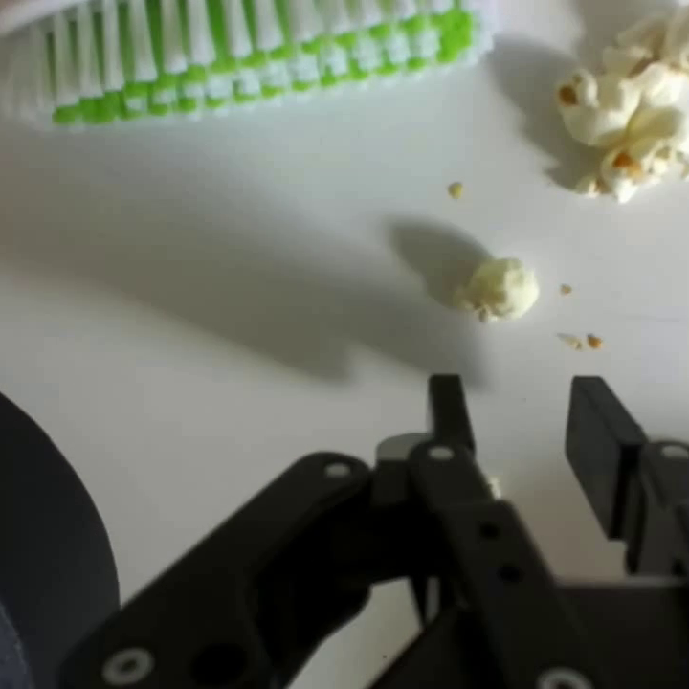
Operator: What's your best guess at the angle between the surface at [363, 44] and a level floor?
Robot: 77°
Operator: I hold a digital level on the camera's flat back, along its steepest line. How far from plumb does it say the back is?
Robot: 76°
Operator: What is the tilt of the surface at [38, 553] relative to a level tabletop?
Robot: 88°
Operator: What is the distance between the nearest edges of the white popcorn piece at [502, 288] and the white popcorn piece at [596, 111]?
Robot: 1.2 in
